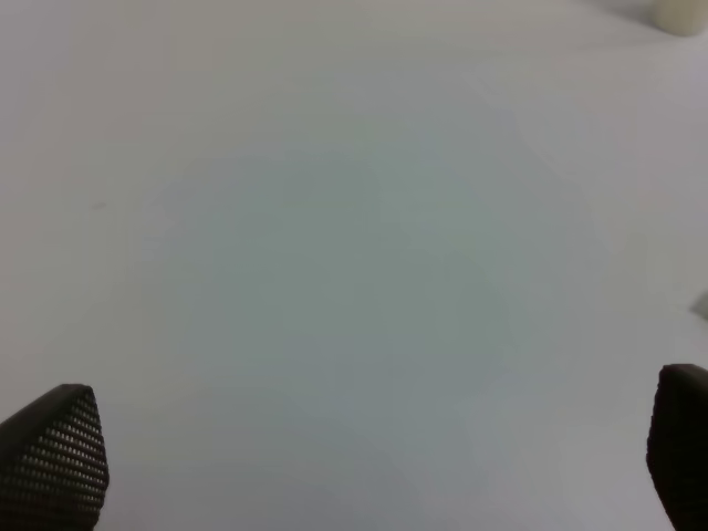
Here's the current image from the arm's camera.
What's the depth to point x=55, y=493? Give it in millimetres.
103 mm.
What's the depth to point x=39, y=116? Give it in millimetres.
496 mm.
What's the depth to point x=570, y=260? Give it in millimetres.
436 mm.
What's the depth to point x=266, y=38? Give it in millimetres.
547 mm.
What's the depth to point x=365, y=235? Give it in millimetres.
444 mm.
